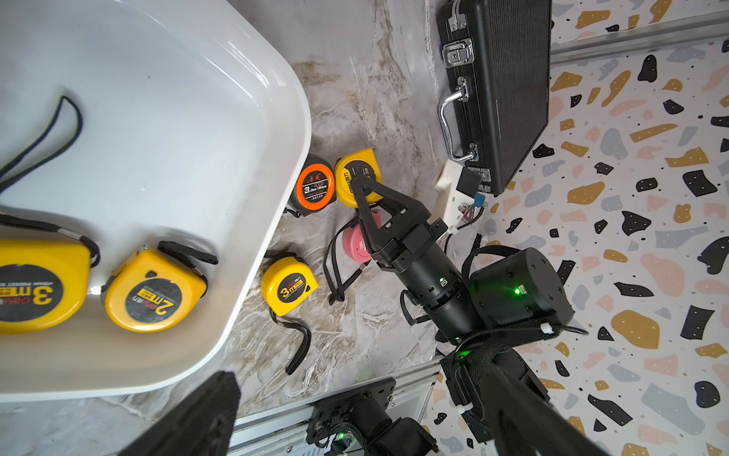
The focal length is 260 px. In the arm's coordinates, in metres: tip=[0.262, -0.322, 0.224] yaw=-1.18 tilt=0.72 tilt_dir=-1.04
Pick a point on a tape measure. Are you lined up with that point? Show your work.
Tape measure: pixel (153, 290)
Going straight down, the gripper lands at: (214, 229)
Offset right in the image ≈ -0.055 m
Offset up in the image ≈ -0.027 m
Image right, in the arm's axes = (cos(yaw), sin(yaw)) = (cos(-1.18), sin(-1.18)) = (0.381, -0.925)
Image up, in the arm's axes = (-sin(yaw), cos(yaw)) = (0.925, 0.381)
Move = offset right · image right + offset up · image up = -0.055 · (0.381, -0.925) + (-0.027) · (0.925, 0.381) = (-0.046, 0.041) m
New position = tip + move = (0.262, -0.322) + (-0.046, 0.041) = (0.216, -0.281) m
Length of the move = √((-0.046)² + 0.041²) = 0.062 m
Lined up (within 0.02 m)? 0.062 ≥ 0.02, so no
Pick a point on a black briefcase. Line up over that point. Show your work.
Black briefcase: pixel (494, 34)
Going straight down, the gripper lands at: (214, 229)
Offset right in the image ≈ 0.339 m
Offset up in the image ≈ 0.187 m
Image right, in the arm's axes = (cos(yaw), sin(yaw)) = (cos(-1.18), sin(-1.18)) = (0.381, -0.925)
Image up, in the arm's axes = (-sin(yaw), cos(yaw)) = (0.925, 0.381)
Move = offset right · image right + offset up · image up = 0.339 · (0.381, -0.925) + 0.187 · (0.925, 0.381) = (0.302, -0.242) m
New position = tip + move = (0.262, -0.322) + (0.302, -0.242) = (0.564, -0.564) m
Length of the move = √(0.302² + (-0.242)²) = 0.387 m
Lined up to begin with (within 0.02 m)? 0.387 ≥ 0.02, so no
